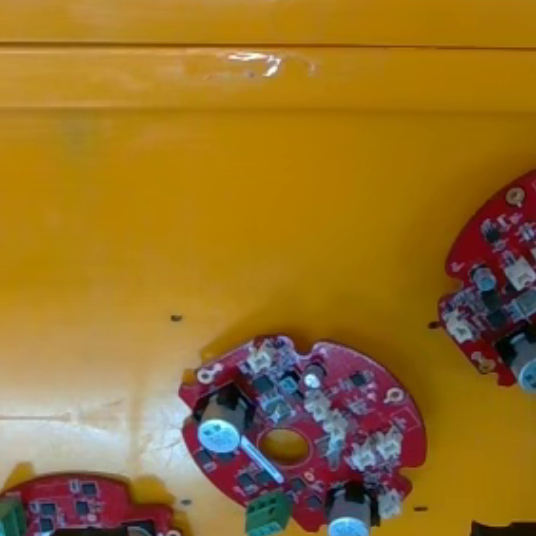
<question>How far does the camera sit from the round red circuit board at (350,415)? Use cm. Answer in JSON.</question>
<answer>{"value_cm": 27.2}</answer>
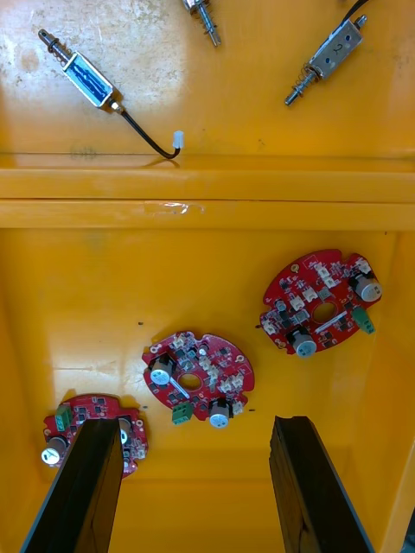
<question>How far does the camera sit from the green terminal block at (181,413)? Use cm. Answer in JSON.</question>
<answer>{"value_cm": 28.6}</answer>
